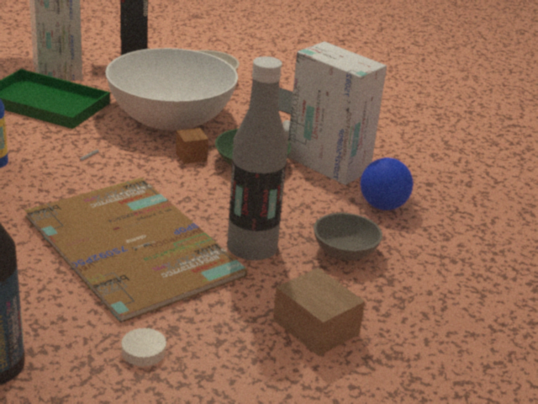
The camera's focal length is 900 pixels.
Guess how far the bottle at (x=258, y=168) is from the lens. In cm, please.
97.5 centimeters
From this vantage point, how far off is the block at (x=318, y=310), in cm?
89.6 centimeters
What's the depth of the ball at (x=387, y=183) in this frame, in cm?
111.2 centimeters
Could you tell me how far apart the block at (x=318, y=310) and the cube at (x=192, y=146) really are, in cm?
39.1 centimeters
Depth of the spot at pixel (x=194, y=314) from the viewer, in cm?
94.5 centimeters
